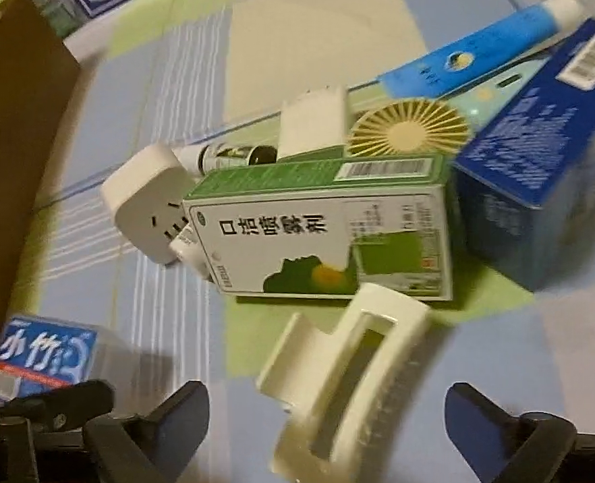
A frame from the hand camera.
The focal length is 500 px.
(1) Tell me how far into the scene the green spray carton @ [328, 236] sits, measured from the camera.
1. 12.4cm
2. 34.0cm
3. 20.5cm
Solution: 3
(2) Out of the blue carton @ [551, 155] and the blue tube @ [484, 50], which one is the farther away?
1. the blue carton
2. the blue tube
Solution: 2
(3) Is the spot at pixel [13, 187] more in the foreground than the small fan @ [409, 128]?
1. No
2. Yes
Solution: 1
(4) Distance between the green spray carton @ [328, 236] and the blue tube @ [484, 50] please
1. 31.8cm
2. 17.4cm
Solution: 2
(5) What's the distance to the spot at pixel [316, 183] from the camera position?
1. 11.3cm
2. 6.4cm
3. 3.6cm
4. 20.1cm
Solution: 4
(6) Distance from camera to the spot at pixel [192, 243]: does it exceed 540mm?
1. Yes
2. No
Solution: 2
